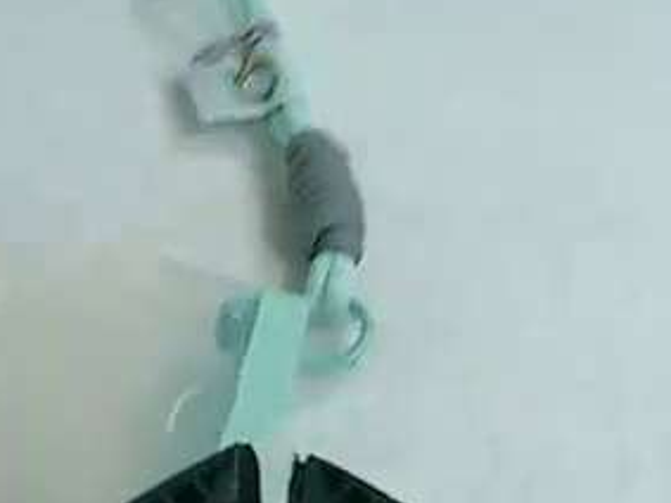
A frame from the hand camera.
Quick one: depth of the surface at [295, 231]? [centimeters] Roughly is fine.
About 26 centimeters
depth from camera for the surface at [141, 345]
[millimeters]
About 232 millimeters
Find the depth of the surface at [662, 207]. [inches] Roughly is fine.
About 11 inches
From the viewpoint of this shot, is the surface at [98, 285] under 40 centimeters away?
Yes
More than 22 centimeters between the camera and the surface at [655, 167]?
Yes
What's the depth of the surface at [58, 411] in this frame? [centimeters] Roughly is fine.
About 22 centimeters
